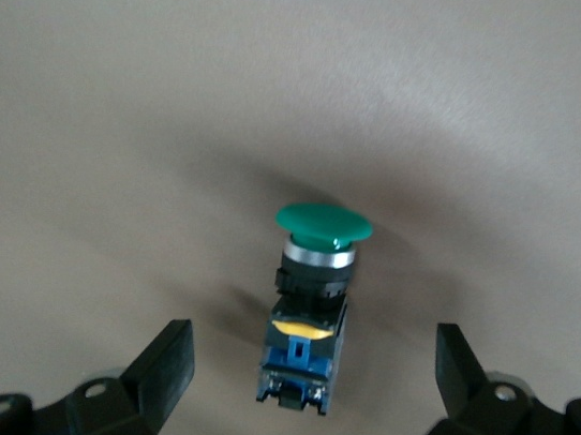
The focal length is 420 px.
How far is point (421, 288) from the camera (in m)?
0.187
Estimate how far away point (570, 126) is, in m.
0.172
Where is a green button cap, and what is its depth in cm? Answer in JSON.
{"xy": [325, 228], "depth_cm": 16.0}
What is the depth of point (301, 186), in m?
0.188
